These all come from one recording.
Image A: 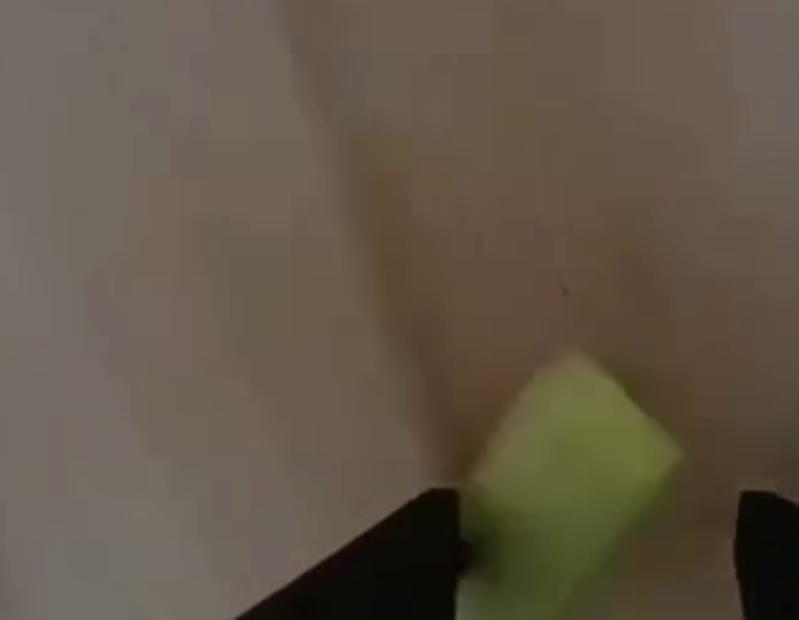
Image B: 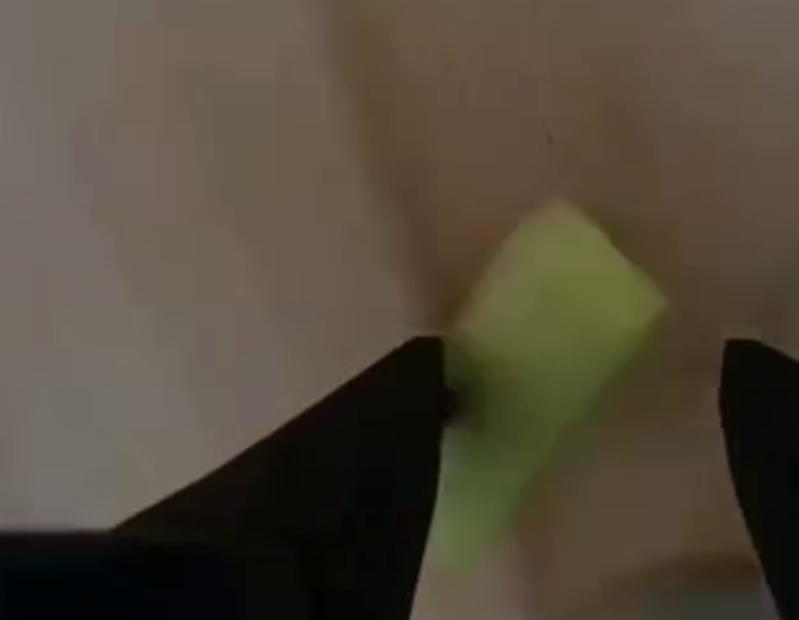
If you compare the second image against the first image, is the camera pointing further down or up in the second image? down
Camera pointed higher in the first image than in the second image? yes
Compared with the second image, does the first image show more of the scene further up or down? up
